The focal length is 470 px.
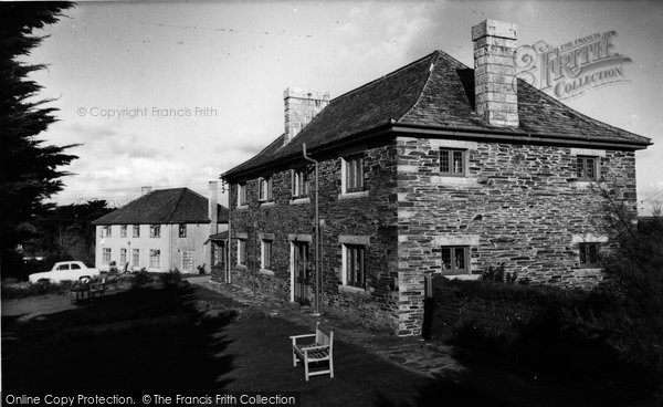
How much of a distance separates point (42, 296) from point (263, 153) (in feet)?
43.0

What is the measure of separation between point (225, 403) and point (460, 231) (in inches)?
291

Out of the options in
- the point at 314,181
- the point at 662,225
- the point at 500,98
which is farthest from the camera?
the point at 314,181

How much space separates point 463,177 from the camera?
41.0 feet

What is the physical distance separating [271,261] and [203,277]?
51.1 feet

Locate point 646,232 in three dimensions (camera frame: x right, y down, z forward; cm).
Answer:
(321, 30, 475)

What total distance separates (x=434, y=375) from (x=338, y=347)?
2.79m

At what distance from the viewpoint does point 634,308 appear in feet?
14.5

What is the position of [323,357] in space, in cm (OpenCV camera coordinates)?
(-15, 283, 859)

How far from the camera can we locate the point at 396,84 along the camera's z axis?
16125mm

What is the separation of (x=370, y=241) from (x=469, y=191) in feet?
9.66

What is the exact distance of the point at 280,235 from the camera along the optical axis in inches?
727

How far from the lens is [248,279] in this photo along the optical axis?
21969 mm

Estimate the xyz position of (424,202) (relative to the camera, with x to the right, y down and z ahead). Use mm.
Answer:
(2389, -14, 11969)

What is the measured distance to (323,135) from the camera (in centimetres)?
1638

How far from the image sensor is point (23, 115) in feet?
31.7

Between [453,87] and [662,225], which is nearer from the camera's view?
[662,225]

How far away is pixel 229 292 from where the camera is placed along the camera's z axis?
854 inches

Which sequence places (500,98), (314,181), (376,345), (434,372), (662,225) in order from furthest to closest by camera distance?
1. (314,181)
2. (500,98)
3. (376,345)
4. (434,372)
5. (662,225)

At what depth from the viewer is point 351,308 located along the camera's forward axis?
1347 cm

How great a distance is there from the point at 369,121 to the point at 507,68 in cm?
404

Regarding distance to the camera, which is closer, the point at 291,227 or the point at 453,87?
the point at 453,87

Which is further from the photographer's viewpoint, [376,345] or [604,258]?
[376,345]
